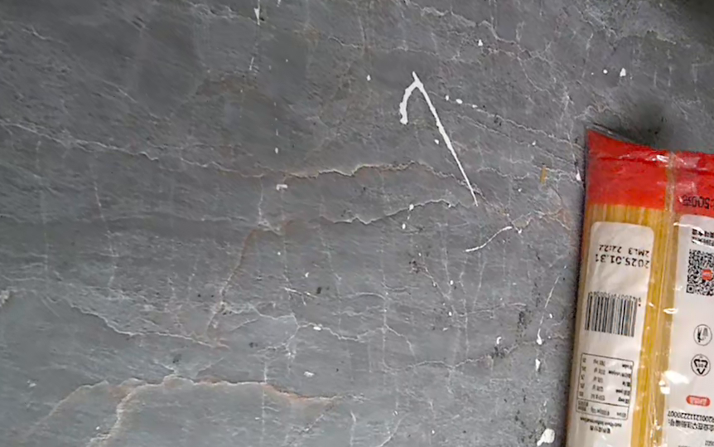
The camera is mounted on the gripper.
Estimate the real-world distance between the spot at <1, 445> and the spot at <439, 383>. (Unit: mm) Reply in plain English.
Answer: distance from the spot at <1, 445> to the spot at <439, 383> is roughly 171 millimetres
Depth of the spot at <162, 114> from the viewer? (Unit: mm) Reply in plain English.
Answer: In camera coordinates, the spot at <162, 114> has a depth of 234 millimetres.
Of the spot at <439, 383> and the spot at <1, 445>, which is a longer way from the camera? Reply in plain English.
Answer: Of the pair the spot at <439, 383> and the spot at <1, 445>, the one farther out is the spot at <439, 383>.
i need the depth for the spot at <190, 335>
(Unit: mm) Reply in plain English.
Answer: The distance between the lens and the spot at <190, 335> is 229 millimetres.
